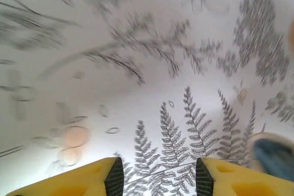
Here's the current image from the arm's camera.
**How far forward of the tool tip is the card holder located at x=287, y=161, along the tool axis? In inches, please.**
Moving straight along its axis, the tool tip reaches the level of the card holder located at x=287, y=161 after 1 inch.

